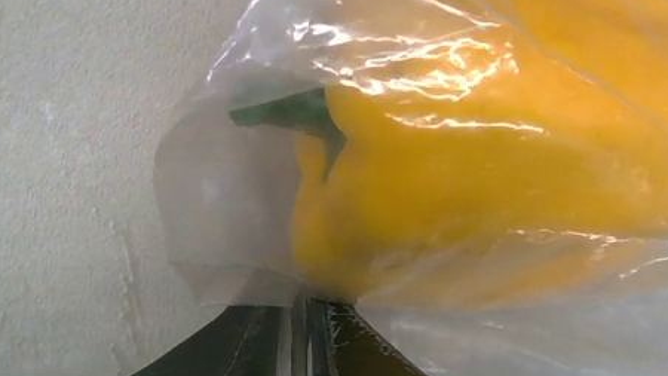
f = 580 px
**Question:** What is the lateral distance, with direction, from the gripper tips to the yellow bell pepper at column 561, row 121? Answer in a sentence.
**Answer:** In the left-right direction, the yellow bell pepper at column 561, row 121 is displaced from the claw by 6.1cm right.

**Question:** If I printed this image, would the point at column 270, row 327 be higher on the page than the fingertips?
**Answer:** No.

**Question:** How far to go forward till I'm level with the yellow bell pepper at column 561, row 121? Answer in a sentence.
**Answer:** The fingertips would come level with the yellow bell pepper at column 561, row 121 after a forward move of 1.5cm.

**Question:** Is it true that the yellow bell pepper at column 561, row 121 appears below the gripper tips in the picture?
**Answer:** No.

